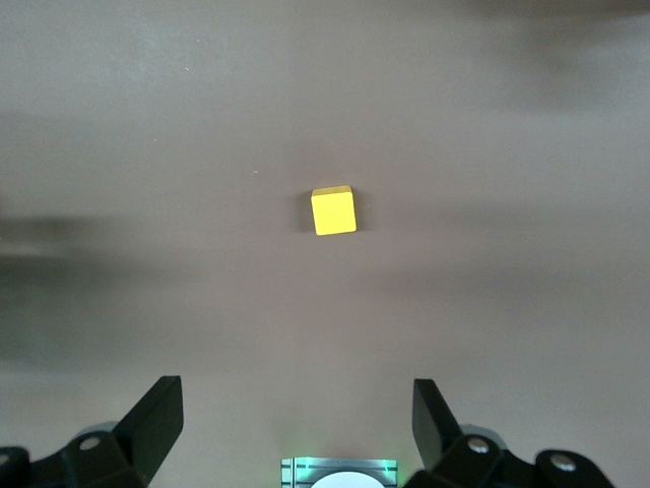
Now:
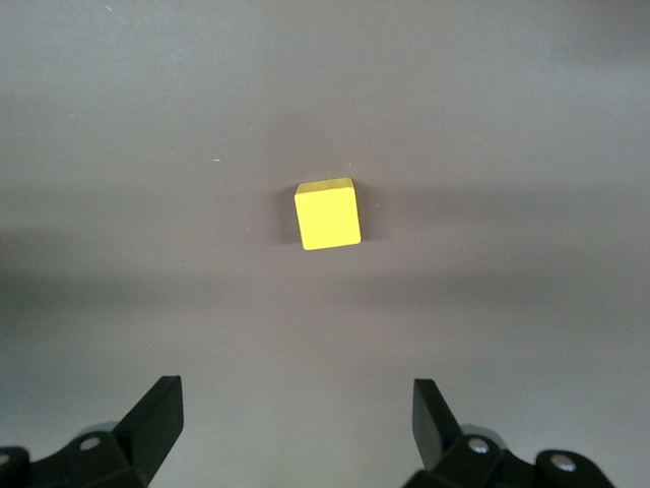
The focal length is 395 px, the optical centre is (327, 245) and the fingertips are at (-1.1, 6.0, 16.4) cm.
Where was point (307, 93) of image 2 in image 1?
[320, 126]
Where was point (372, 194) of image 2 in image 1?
[365, 197]
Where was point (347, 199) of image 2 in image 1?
[348, 200]
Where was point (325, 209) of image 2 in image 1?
[333, 207]
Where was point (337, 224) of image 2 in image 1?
[341, 218]
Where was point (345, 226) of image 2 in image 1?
[346, 219]
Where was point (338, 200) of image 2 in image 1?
[341, 201]
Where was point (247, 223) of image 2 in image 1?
[275, 216]
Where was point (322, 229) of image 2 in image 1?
[330, 221]
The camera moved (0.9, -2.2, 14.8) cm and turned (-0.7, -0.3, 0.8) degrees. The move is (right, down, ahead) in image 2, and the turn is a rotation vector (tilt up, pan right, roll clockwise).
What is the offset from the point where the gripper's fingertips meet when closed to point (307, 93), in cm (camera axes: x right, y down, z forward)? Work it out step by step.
Match in image 1: (320, 126)
Lens distortion: small
With the camera's turn undone = (320, 126) rotated by (0.7, 0.3, -0.8) degrees = (320, 121)
Disparity in y = 121 - 93 = 28 px
Pixels from centre = 121 - 245 = -124 px
Depth = (focal length * move down - pixels from centre * move ahead) / disparity = (395 * (-2.2) - (-124) * 14.8) / 28 = (-869 - (-1835.2)) / 28 = 966.2 / 28 = 34.5 cm
Right of the camera ~ -1.8 cm
Down from the camera ~ -13.4 cm
Offset = (right, down, depth) - fingertips = (-1.8, -13.4, 34.5) - (-1.1, 6.0, 16.4) = (-0.7, -19.4, 18.1) cm
Between the fingers? no
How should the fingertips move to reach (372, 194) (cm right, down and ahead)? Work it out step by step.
Match in image 1: (365, 197)
Lens distortion: small
With the camera's turn undone = (365, 197) rotated by (0.7, 0.3, -0.8) degrees = (366, 192)
Disparity in x = 366 - 372 = -6 px, too small to triangulate
Depth ~ 36.7 cm
Right of the camera = (x - centre x) * depth / focal length = (372 - 327) * 36.7 / 395 = 4.2 cm
Down from the camera = (y - centre y) * depth / focal length = (194 - 245) * 36.7 / 395 = -4.7 cm
Offset = (right, down, depth) - fingertips = (4.2, -4.7, 36.7) - (-1.1, 6.0, 16.4) = (5.3, -10.7, 20.3) cm
Between the fingers? no
